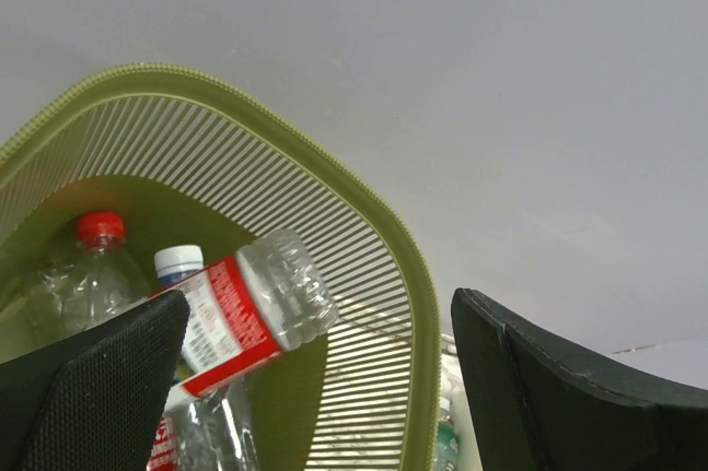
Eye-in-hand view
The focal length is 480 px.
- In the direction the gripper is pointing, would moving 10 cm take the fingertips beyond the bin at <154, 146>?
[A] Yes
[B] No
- [B] No
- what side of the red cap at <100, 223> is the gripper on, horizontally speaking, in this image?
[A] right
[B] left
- [A] right
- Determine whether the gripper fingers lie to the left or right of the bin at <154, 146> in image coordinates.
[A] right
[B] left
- [A] right
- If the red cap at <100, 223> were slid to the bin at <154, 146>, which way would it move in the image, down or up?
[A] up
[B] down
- [A] up
